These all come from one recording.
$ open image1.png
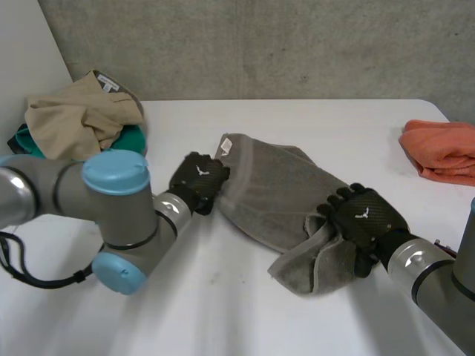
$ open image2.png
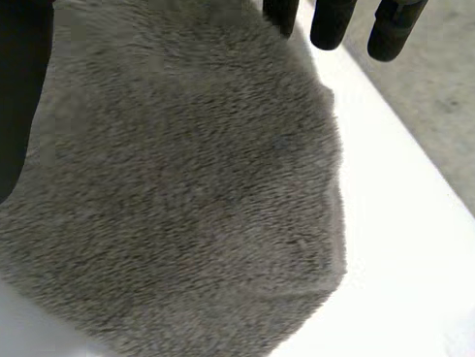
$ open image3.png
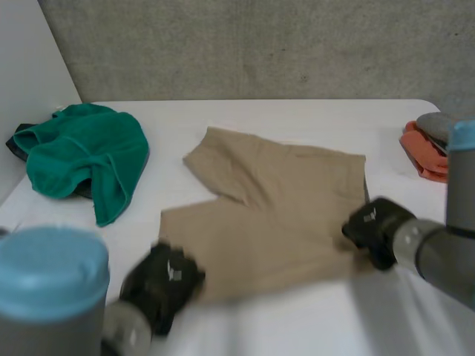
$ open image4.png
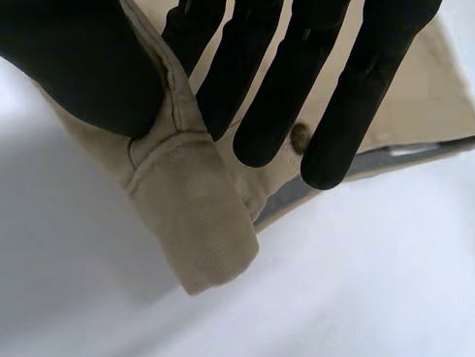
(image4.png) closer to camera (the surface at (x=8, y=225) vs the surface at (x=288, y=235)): The surface at (x=8, y=225).
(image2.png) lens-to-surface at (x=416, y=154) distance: 24 in.
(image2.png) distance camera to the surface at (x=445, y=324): 14 in.
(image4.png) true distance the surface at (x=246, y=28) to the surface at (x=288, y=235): 5 in.
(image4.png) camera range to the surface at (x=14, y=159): 6 in.
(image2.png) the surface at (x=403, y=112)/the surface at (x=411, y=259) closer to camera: The surface at (x=411, y=259).
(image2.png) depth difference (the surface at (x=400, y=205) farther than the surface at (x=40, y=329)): 12 in.
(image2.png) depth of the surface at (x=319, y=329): 9 in.
